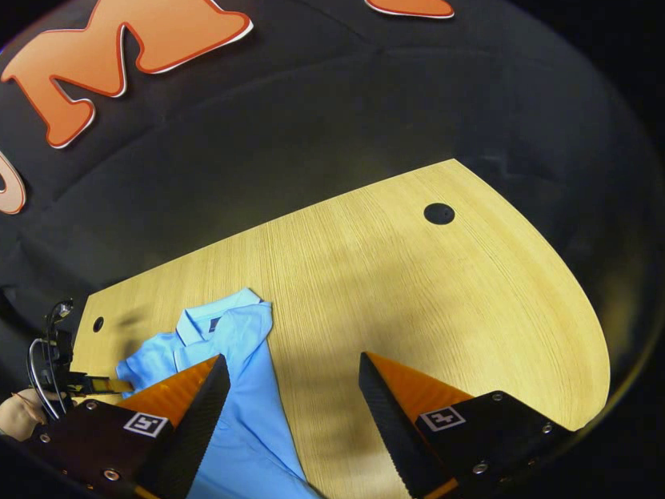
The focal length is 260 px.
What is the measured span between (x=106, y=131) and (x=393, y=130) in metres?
0.475

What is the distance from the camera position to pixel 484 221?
0.385m

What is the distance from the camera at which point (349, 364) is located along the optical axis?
292mm

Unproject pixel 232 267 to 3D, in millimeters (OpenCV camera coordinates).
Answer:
(-196, 40, 476)

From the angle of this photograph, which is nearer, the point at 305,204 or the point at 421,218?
the point at 421,218

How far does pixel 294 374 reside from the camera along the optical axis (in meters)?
0.298

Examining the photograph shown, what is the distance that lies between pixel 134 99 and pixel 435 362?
0.554 m

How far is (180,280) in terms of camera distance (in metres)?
0.490

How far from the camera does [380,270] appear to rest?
38.3cm

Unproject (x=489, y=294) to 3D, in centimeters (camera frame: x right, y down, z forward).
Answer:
(22.0, 6.8, 30.2)

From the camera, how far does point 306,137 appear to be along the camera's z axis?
373 millimetres

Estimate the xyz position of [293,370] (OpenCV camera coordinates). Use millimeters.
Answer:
(-46, 182, 302)

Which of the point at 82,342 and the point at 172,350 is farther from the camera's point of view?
the point at 82,342

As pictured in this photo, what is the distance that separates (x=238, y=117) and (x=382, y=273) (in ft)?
1.101

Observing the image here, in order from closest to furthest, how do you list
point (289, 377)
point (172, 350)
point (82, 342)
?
point (289, 377) < point (172, 350) < point (82, 342)

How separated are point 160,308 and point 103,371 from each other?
0.256 metres

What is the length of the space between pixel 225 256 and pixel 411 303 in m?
0.382

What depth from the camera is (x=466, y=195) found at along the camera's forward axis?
434mm

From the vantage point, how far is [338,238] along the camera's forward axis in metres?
0.453

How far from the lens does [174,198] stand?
1.301 feet

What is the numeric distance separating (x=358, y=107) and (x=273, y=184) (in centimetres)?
21.8

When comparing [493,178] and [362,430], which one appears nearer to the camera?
[362,430]

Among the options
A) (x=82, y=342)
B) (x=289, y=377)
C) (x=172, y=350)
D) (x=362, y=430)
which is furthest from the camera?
(x=82, y=342)
